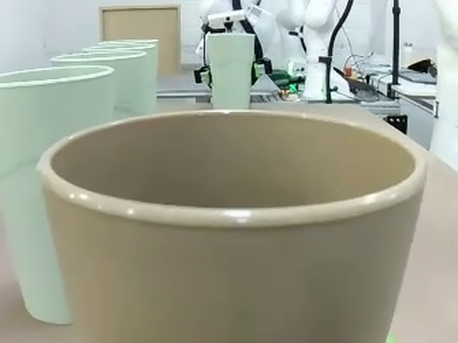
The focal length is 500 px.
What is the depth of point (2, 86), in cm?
25.2
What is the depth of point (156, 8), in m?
2.38
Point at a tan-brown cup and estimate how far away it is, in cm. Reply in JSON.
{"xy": [233, 245], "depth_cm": 6.3}
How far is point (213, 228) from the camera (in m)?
0.06
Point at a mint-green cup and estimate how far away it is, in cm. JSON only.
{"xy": [29, 110], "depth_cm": 25.7}
